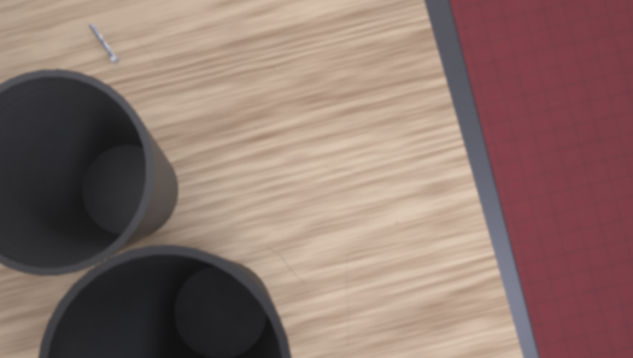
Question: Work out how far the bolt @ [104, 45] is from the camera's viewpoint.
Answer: Depth: 241 millimeters.

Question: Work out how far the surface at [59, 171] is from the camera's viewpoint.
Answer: Depth: 211 millimeters.

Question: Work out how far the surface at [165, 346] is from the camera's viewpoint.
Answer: Depth: 203 millimeters.

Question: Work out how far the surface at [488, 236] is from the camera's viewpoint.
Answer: Depth: 243 millimeters.

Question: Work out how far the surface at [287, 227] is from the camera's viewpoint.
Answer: Depth: 237 millimeters.

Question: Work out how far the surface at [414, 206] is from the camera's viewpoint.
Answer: Depth: 242 millimeters.

